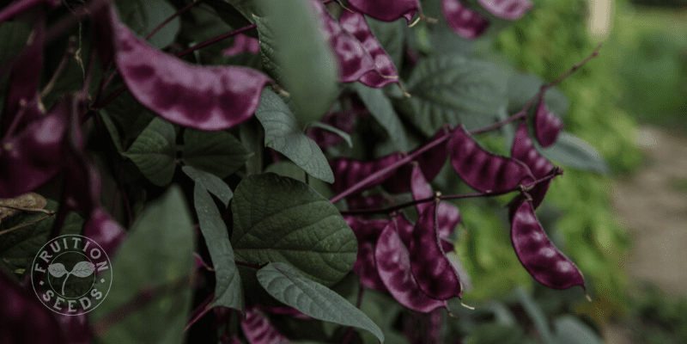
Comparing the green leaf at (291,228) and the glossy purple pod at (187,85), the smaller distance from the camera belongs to the glossy purple pod.
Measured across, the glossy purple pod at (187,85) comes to 2.9 cm.
